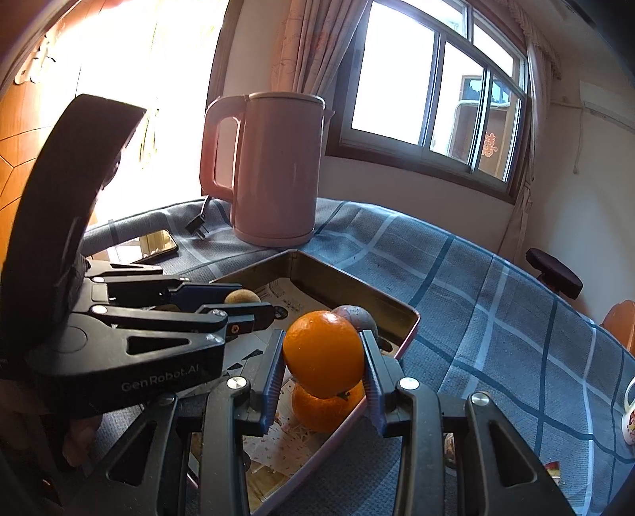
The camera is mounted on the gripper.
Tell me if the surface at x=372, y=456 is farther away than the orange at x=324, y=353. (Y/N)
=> Y
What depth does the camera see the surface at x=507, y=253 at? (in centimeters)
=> Roughly 177.4 centimeters
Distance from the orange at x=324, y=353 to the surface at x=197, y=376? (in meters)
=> Roughly 0.051 meters
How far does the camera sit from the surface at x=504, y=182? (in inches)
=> Roughly 61.1 inches
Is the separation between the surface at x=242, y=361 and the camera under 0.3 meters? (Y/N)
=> Y
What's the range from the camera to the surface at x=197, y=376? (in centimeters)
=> Roughly 7.9 centimeters
